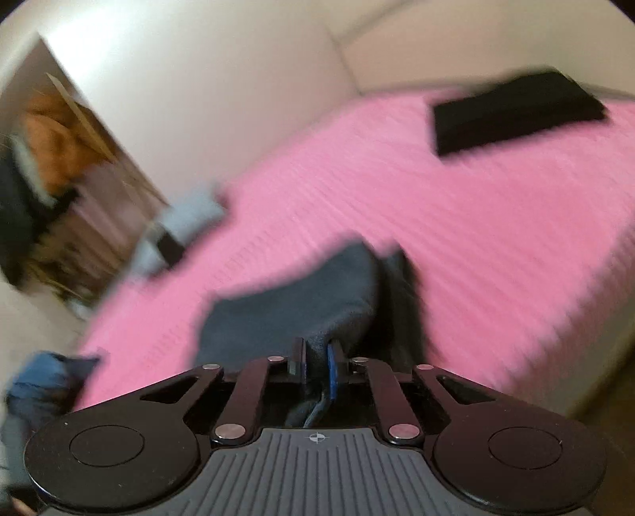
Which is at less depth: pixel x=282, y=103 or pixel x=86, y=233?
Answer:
That's pixel x=282, y=103.
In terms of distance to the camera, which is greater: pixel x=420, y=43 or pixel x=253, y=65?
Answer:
That would be pixel x=253, y=65.
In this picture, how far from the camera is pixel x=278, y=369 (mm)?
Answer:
99 mm from the camera.
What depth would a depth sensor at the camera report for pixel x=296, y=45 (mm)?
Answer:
It's about 1165 mm away.
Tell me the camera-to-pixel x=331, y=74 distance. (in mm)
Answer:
It's roughly 1302 mm from the lens.
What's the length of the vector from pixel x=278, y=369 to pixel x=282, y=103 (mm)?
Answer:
Roughly 1509 mm in a straight line.
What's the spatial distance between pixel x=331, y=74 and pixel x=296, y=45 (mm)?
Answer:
It's about 251 mm.
